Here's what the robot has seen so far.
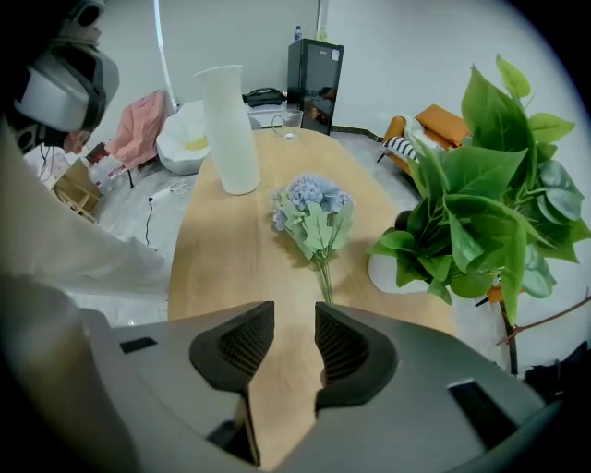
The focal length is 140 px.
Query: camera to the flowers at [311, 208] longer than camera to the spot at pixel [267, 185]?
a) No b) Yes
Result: a
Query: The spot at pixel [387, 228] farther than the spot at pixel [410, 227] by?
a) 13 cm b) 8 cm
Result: a
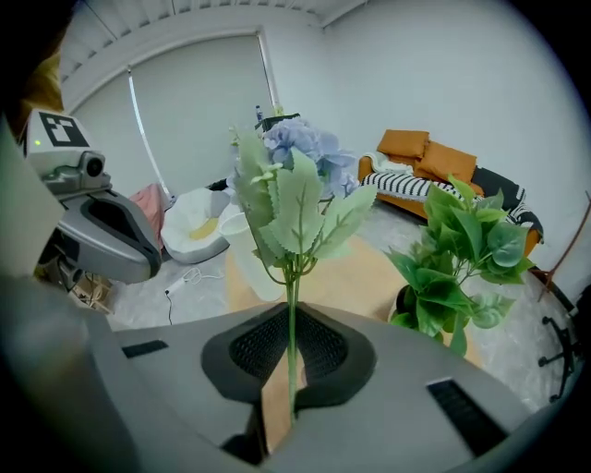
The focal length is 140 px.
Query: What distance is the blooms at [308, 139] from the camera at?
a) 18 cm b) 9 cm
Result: b
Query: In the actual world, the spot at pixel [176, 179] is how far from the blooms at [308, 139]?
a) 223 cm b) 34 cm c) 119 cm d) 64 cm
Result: a
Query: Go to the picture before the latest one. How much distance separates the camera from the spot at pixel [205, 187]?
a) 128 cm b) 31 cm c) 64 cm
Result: b
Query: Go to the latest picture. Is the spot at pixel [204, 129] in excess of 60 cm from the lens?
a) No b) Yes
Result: b
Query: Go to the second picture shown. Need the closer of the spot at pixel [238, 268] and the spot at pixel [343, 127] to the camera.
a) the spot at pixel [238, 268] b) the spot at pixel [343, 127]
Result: a
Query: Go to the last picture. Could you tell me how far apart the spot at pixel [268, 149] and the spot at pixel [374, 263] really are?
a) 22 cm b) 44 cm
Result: b
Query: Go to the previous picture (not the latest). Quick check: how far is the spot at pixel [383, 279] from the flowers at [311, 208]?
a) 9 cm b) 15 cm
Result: b
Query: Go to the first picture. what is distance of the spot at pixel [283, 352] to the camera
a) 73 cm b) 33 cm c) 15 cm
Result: c
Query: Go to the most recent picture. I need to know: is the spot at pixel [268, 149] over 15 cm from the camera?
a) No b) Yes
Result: a
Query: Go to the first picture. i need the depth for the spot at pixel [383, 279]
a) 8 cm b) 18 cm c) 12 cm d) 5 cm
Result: b
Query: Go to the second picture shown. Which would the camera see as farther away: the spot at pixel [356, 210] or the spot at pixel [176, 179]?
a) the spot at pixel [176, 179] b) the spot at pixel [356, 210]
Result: a
